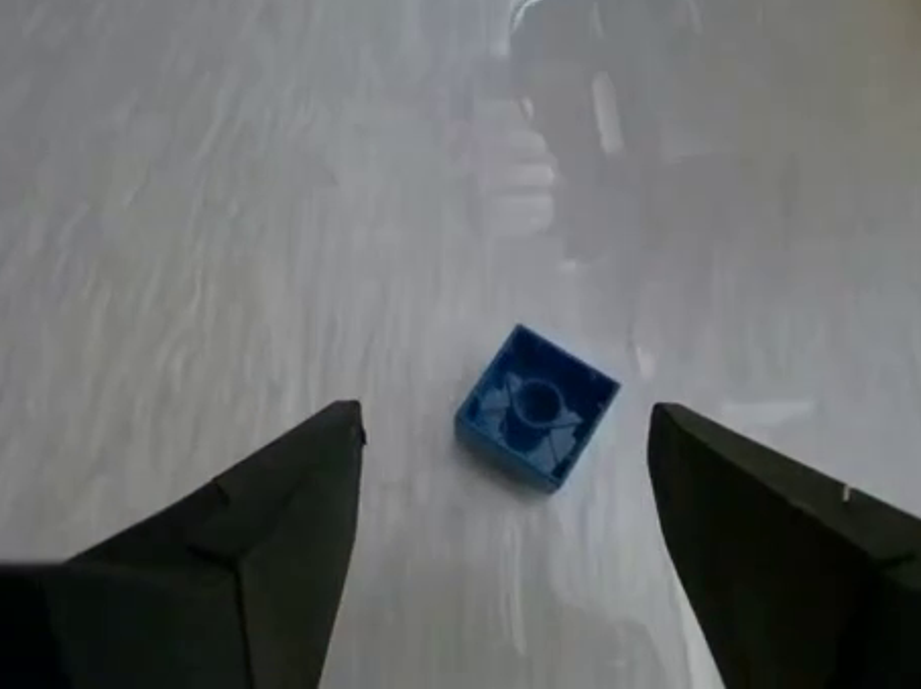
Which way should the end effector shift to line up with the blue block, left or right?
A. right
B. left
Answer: A
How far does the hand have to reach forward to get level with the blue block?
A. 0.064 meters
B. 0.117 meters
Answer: A
